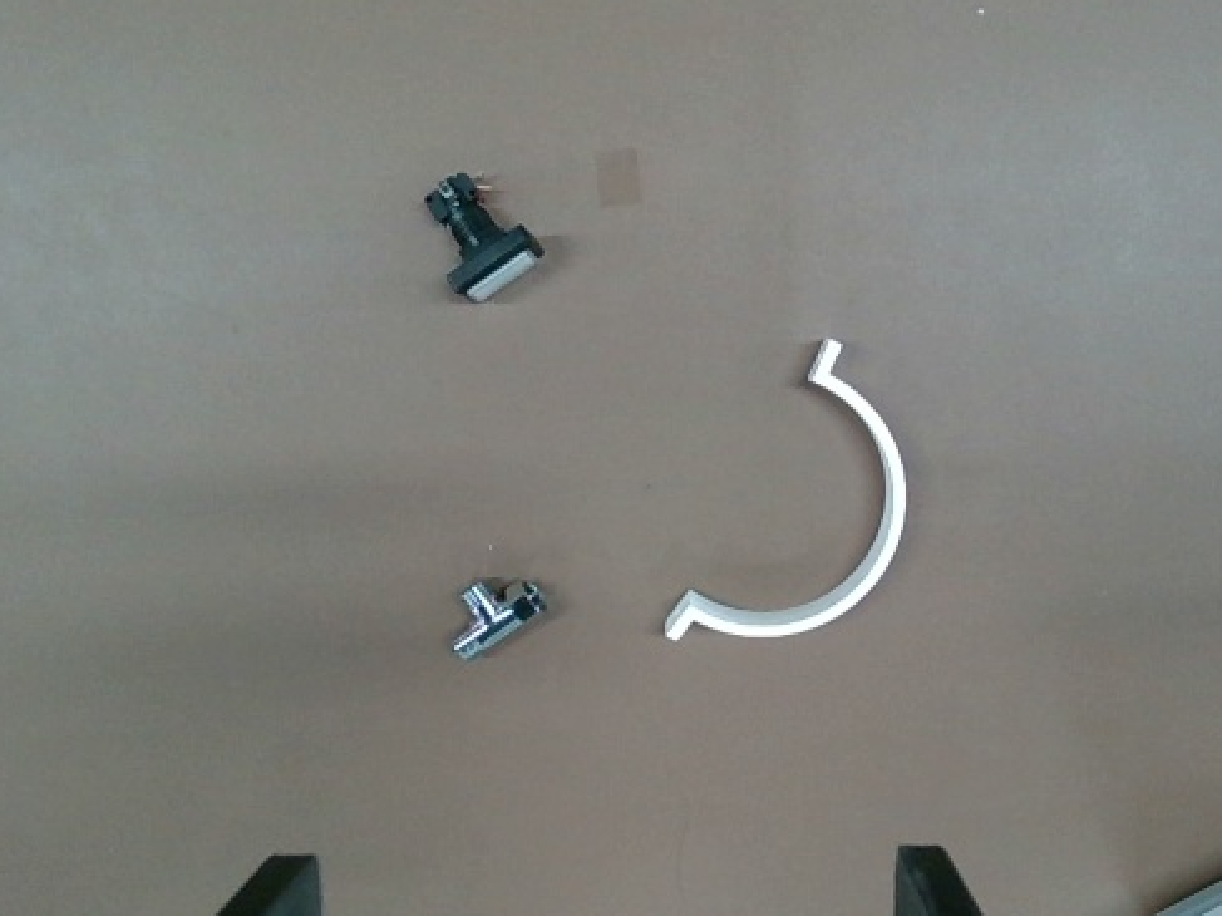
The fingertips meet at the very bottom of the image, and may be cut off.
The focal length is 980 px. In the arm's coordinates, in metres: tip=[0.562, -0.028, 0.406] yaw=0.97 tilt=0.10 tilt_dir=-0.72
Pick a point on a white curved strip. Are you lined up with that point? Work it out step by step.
White curved strip: at (698, 608)
Spot straight below the gripper: (666, 476)
Offset right in the picture ≈ 0.017 m
Offset up in the picture ≈ -0.077 m
Picture right, in the arm's axes = (cos(yaw), sin(yaw)) = (cos(0.97), sin(0.97)) = (0.565, 0.825)
Picture up, in the arm's axes = (-sin(yaw), cos(yaw)) = (-0.825, 0.565)
Move = offset right × picture right + offset up × picture up = 0.017 × (0.565, 0.825) + (-0.077) × (-0.825, 0.565) = (0.073, -0.029) m
Target = tip + move = (0.562, -0.028) + (0.073, -0.029) = (0.635, -0.057) m
Distance to move = √(0.073² + (-0.029)²) = 0.079 m
Lined up (within 0.02 m)? 0.079 ≥ 0.02, so no
